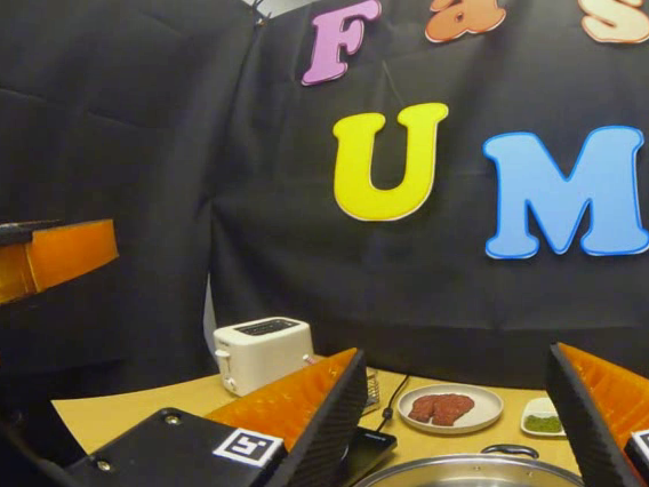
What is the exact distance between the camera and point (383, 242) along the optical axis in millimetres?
899

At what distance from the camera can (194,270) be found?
130.3 centimetres

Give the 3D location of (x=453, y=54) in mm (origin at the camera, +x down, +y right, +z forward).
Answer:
(-555, 301, 789)

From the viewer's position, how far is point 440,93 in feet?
2.65

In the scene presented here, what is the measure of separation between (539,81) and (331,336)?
91.1 cm

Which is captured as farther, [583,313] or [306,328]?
[306,328]

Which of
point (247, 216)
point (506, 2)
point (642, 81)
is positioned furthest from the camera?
point (247, 216)

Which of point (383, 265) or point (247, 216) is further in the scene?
point (247, 216)

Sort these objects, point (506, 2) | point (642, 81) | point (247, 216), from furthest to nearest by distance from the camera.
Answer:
1. point (247, 216)
2. point (506, 2)
3. point (642, 81)

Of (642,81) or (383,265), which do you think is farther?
(383,265)

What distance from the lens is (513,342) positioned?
2.265 ft

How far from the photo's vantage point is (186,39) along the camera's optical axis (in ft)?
4.25

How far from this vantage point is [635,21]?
467 millimetres

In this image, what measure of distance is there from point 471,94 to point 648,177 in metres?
0.47

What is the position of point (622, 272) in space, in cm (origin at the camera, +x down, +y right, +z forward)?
(8.6, 56.7, 54.4)

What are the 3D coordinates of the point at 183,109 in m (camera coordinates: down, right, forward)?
(-0.578, -0.627, 1.360)

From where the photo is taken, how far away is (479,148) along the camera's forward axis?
74.1 centimetres

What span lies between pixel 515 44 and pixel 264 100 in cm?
88.4

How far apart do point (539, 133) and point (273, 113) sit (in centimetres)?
87.6

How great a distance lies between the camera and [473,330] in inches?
29.53

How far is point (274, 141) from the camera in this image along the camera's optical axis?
3.832ft

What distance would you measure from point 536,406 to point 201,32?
186.8cm

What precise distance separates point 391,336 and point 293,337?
25.8cm
